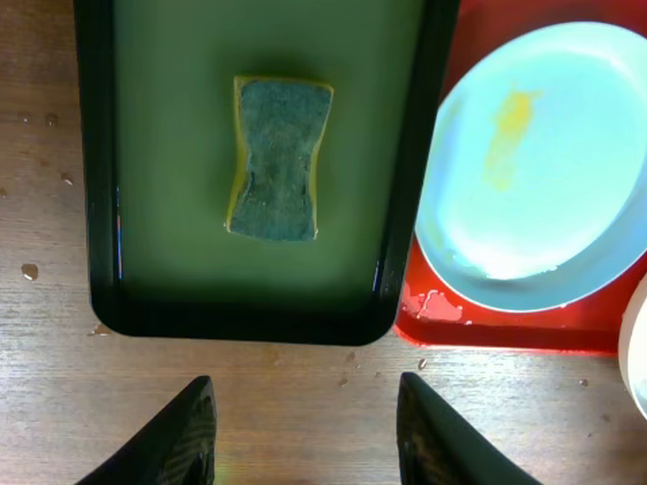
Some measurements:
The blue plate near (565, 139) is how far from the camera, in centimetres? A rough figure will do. 29 cm.
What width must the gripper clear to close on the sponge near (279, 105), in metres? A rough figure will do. 0.05 m.
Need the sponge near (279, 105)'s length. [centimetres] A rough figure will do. 9 cm.
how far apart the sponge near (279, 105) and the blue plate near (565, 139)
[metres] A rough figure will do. 0.19 m.
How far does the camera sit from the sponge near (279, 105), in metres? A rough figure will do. 0.24 m.
